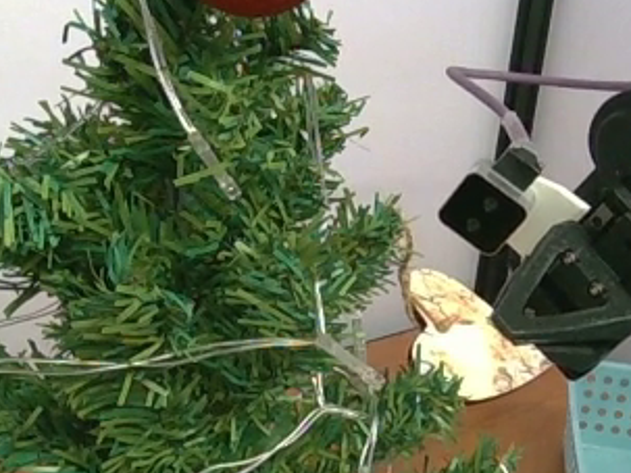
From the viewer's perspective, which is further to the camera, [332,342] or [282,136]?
[282,136]

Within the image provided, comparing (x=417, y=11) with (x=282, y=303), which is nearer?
(x=282, y=303)

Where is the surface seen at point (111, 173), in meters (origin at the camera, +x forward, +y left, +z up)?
(0.266, 0.065, 0.019)

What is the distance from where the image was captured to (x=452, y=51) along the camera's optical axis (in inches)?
36.20

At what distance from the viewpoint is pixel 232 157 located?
0.818 ft

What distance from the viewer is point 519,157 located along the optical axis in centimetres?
45.3

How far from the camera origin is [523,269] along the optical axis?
0.41 meters

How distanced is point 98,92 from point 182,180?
1.65 inches

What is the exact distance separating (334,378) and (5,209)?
134 mm

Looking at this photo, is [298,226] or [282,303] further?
[298,226]

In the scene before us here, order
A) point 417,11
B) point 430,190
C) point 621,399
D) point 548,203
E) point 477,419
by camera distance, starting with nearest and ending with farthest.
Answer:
point 548,203, point 621,399, point 477,419, point 417,11, point 430,190

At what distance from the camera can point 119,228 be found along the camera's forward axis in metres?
0.28

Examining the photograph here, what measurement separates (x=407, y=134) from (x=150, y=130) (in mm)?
667

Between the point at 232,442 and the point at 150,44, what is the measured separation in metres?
0.15

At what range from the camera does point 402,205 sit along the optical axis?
3.082 ft

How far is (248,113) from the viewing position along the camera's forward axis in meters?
0.26

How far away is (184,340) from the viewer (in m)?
0.26

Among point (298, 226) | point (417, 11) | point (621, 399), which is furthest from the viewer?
point (417, 11)

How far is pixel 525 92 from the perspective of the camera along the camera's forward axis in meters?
0.98

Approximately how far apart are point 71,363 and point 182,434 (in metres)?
0.06

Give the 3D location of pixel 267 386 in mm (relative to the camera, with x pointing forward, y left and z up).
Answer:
(291, 17, -54)

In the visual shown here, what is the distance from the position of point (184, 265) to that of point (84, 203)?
39mm

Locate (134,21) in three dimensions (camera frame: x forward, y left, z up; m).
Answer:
(0.247, 0.053, 0.062)
